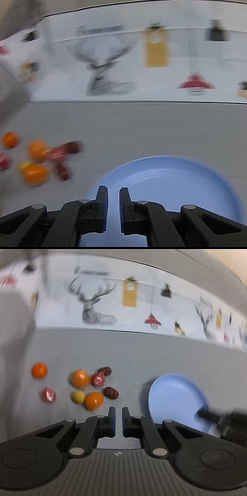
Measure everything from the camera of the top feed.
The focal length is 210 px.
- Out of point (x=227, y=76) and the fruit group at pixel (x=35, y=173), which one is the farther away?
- That's point (x=227, y=76).
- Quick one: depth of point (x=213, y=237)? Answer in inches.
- Roughly 2.4 in.
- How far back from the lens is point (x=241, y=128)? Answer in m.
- That's 0.378 m.
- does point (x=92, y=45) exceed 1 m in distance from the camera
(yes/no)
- No.
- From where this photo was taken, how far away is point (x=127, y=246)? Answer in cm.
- I'd say 21.8 cm.
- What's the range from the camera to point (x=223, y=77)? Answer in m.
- About 0.507 m from the camera.
